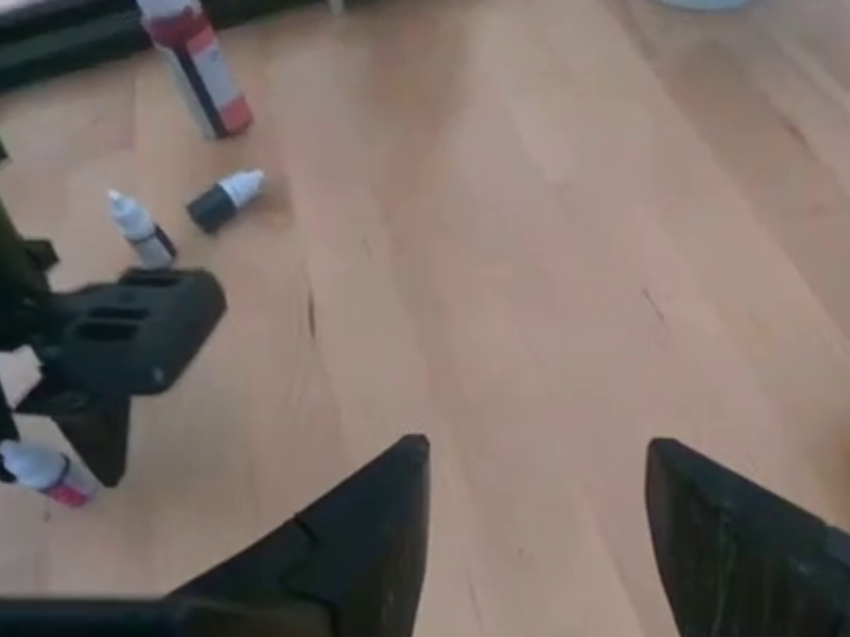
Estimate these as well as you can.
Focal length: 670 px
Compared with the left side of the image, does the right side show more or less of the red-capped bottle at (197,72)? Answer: less
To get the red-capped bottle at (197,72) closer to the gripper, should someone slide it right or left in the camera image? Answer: right
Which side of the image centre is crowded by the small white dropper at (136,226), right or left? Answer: left
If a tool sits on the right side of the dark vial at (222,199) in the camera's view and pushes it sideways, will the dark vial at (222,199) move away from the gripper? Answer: yes
